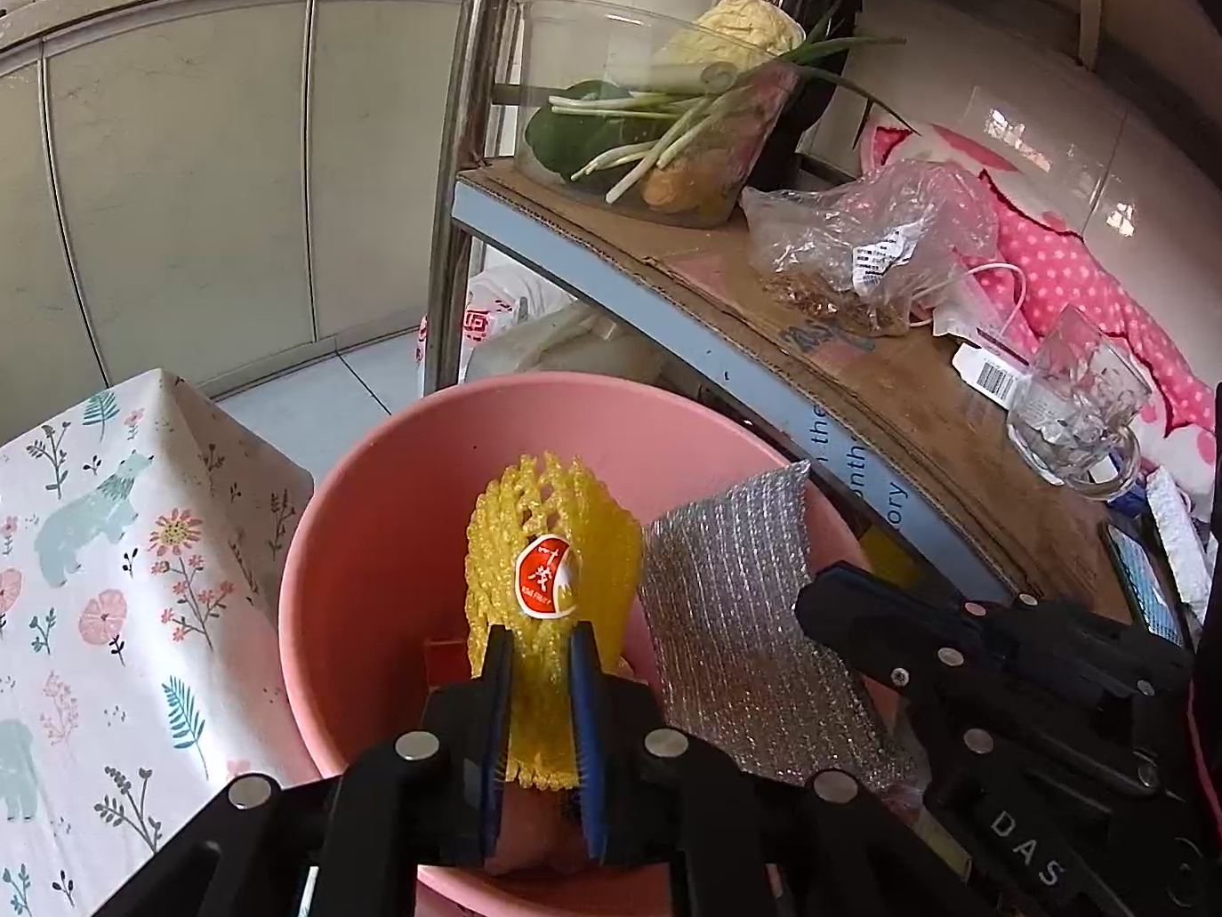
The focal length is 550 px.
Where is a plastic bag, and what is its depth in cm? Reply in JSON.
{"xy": [866, 250], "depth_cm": 23.1}
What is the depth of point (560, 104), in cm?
30.1
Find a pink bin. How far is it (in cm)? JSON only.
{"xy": [372, 583], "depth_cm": 20.7}
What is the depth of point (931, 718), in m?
0.081
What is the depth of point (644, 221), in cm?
34.5
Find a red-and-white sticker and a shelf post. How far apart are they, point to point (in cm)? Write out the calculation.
Red-and-white sticker: pixel (545, 564), depth ≈ 12.3 cm
Shelf post: pixel (441, 323), depth ≈ 51.0 cm
Gap across the image ≈ 21.4 cm
Depth gap = 51.0 - 12.3 = 38.7 cm
Distance = √(gap across the image² + depth gap²) = √(21.4² + 38.7²) = 44.2 cm
